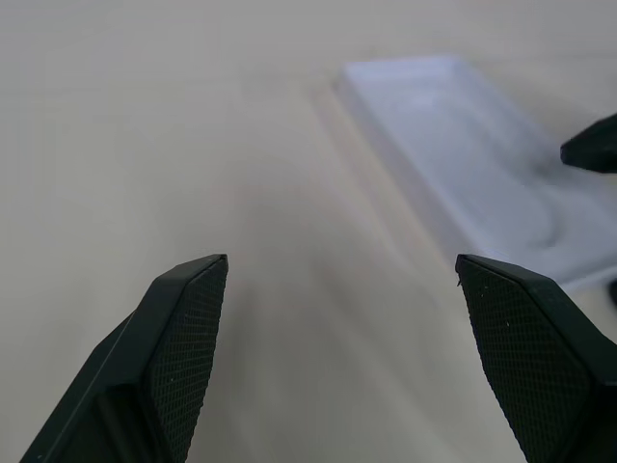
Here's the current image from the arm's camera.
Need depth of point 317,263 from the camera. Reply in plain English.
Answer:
That's 15.1cm.
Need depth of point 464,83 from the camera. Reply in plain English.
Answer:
That's 25.2cm.
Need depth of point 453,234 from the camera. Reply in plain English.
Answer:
That's 16.9cm.
